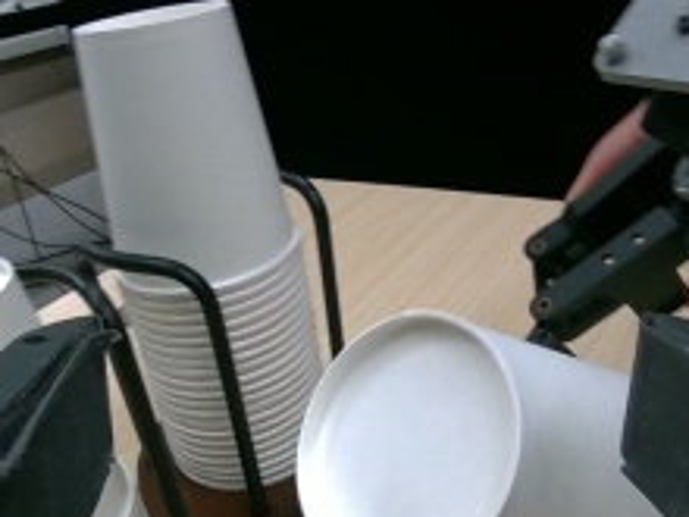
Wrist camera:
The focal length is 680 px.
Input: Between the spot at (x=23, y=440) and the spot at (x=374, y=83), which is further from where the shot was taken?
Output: Of the spot at (x=374, y=83) and the spot at (x=23, y=440), the one sitting further away is the spot at (x=374, y=83).
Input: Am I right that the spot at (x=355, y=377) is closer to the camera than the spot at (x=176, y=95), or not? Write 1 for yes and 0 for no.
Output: 1
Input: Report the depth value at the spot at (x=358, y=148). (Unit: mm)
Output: The z-distance from the camera to the spot at (x=358, y=148) is 1325 millimetres.
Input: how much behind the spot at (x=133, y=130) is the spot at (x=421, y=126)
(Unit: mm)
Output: The difference in camera distance, the spot at (x=421, y=126) minus the spot at (x=133, y=130), is 1009 millimetres.
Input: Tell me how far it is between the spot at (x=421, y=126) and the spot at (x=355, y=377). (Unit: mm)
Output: Straight-line distance, the spot at (x=421, y=126) to the spot at (x=355, y=377): 1091 millimetres.
